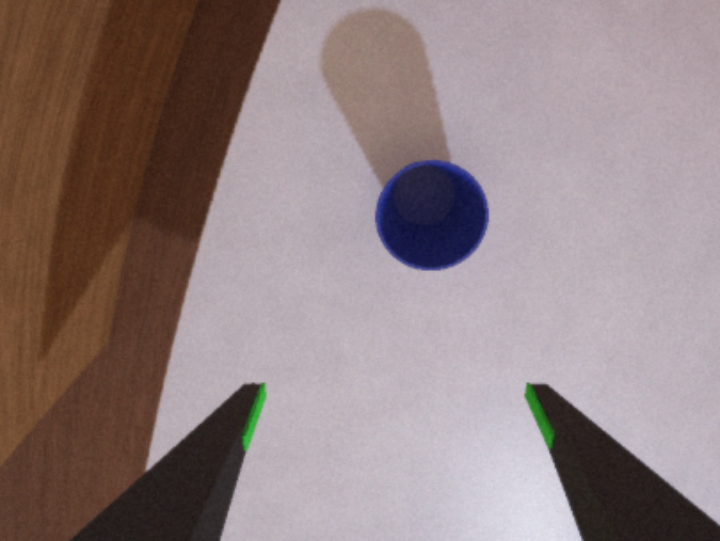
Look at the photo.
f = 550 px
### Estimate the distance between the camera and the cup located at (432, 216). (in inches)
20.4in

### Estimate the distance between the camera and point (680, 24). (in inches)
17.5in

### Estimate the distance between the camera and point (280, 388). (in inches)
23.3in

